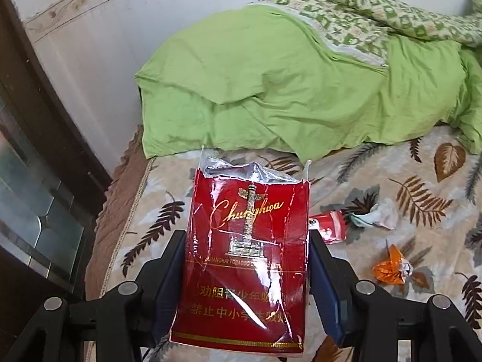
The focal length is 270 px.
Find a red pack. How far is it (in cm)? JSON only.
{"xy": [329, 225], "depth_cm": 51.2}
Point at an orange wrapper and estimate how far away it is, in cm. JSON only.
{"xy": [394, 264], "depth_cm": 40.9}
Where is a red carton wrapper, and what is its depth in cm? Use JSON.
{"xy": [244, 260], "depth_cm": 10.1}
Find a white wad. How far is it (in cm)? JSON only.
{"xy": [381, 215], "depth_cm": 48.8}
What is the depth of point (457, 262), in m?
0.406
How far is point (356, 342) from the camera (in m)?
0.061
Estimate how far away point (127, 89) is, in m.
0.944
